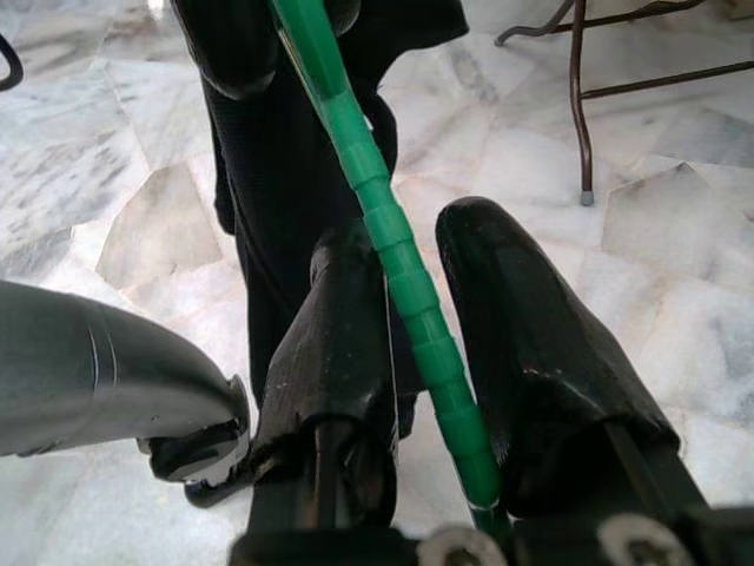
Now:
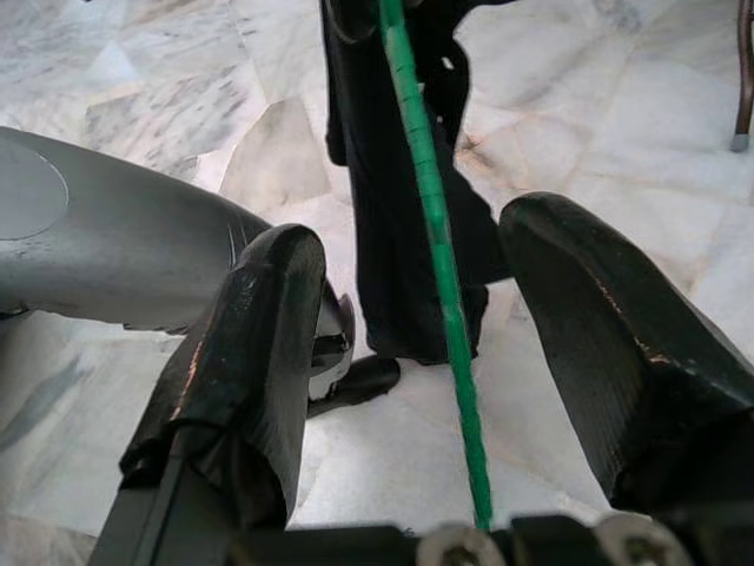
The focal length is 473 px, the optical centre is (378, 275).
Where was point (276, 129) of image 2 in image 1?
[160, 196]
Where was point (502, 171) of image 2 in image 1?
hidden
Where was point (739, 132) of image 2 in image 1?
[585, 189]
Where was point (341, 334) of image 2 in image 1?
[233, 419]
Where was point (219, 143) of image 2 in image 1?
[97, 212]
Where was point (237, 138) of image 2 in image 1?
[117, 207]
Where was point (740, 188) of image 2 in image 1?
[592, 236]
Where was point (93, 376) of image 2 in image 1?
out of view
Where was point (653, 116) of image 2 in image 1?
[517, 176]
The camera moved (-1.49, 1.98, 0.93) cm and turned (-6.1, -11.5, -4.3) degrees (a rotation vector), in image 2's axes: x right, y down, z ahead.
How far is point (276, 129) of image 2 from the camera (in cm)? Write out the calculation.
Match in image 1: (160, 196)
Lens distortion: small
With the camera's turn undone = (160, 196) rotated by (6.1, 11.5, 4.3) degrees = (271, 138)
Disparity in y = 138 - 129 = 9 px, too small to triangulate
Depth by eye ~ 110.4 cm
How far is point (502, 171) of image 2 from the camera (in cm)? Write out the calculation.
Match in image 1: hidden, so can't triangulate
Depth by eye ~ 93.8 cm
